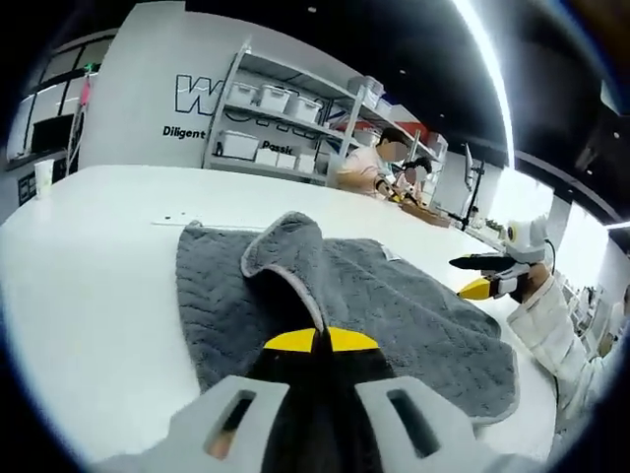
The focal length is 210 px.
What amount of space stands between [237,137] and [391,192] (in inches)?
63.15

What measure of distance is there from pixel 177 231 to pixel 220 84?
2.496 meters

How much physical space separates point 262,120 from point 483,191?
212.65 inches

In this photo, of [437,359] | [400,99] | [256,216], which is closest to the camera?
[437,359]

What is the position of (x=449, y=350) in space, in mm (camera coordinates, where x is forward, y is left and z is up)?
(159, -133, -116)

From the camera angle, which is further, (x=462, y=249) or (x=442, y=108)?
(x=442, y=108)

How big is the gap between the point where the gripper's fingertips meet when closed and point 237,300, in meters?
0.079

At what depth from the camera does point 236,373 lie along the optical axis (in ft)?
0.327

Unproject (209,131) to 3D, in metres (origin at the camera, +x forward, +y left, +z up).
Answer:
(1.958, 1.277, 1.220)

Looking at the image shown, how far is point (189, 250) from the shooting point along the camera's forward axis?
0.201 metres

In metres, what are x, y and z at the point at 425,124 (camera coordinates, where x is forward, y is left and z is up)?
(4.030, -2.577, 2.701)

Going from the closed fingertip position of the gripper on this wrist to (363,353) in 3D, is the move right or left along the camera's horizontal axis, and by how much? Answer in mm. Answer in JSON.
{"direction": "right", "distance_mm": 22}

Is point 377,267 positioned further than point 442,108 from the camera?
No

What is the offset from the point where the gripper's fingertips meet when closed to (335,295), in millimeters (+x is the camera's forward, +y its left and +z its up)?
(92, -20, -12)

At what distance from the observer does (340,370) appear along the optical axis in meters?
0.068

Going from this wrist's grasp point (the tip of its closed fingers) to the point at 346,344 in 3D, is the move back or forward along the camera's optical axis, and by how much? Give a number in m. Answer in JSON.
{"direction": "back", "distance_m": 0.035}

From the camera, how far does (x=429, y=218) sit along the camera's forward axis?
1113 mm

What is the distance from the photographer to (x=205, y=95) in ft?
5.619

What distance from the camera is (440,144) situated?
404.4cm

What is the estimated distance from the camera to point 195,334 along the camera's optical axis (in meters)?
0.112

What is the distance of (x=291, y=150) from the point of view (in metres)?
2.696

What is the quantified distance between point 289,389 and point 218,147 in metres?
2.359

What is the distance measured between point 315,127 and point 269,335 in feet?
7.413

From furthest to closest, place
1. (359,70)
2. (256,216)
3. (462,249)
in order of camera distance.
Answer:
(359,70)
(462,249)
(256,216)

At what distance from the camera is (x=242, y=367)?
0.106 m

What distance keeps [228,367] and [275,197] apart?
0.526 meters

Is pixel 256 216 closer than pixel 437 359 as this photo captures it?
No
